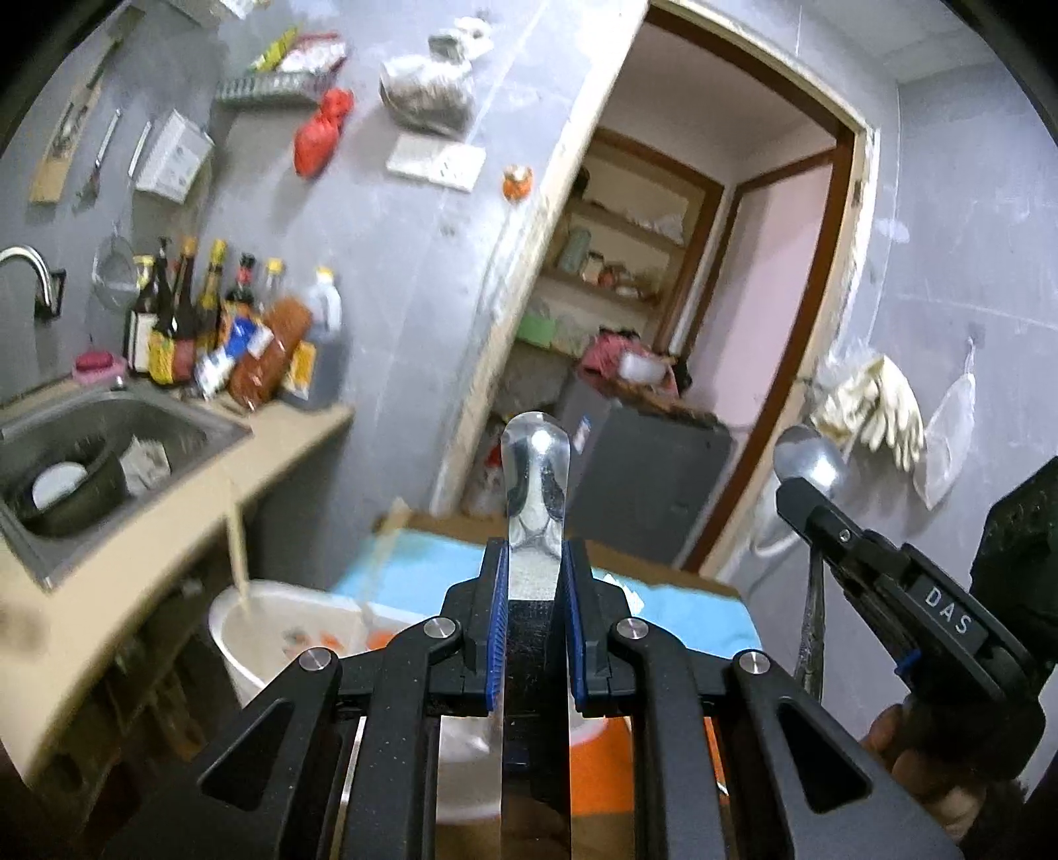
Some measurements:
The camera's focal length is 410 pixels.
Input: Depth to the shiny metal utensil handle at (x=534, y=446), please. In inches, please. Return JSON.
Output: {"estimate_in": 5}
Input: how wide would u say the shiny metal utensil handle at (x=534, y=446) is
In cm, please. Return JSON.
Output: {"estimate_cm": 2}
